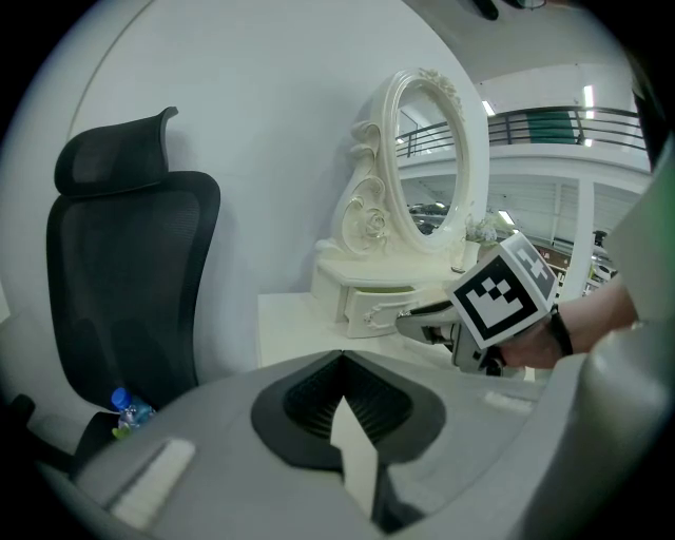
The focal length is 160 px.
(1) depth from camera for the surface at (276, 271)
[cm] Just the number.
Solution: 37.9
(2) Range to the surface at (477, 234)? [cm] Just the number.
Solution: 60.1
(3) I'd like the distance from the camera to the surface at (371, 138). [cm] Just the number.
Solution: 29.3
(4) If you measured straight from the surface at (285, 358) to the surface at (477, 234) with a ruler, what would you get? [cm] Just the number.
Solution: 87.6
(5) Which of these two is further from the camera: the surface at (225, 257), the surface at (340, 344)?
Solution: surface at (225, 257)
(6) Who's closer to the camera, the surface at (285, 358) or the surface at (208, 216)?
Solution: surface at (285, 358)
